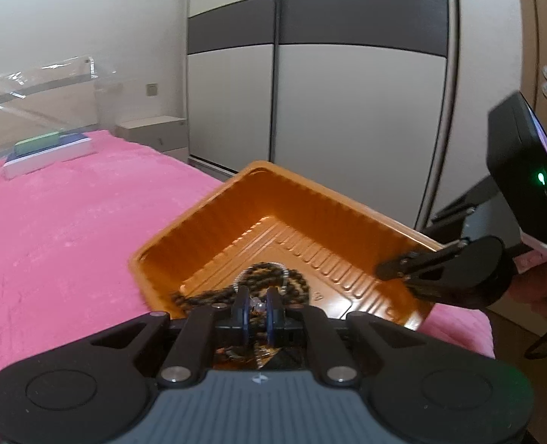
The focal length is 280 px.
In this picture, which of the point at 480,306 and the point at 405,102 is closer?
the point at 480,306

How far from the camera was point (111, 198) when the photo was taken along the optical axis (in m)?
0.51

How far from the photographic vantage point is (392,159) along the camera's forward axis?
1.08 metres

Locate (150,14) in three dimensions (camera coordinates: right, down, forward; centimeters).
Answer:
(-81.1, -141.4, 140.2)

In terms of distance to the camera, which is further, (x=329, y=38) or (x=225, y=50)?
(x=225, y=50)

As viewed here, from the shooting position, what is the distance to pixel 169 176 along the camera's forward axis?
61.4cm

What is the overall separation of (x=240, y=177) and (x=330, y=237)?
12.6cm

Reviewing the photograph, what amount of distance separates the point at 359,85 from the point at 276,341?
1190 millimetres

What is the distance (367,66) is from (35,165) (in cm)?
128.4

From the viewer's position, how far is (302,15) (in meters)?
1.07

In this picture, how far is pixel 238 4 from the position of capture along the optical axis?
4.143ft

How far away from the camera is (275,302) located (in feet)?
0.38

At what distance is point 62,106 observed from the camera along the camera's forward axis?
1.21 meters

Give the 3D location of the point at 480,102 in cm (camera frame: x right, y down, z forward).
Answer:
(74.2, -42.5, 73.9)

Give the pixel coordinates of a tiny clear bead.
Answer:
(258, 307)

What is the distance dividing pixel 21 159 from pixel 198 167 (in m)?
1.37

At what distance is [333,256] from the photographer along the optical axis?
0.948 feet

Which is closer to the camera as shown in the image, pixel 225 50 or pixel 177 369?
pixel 177 369
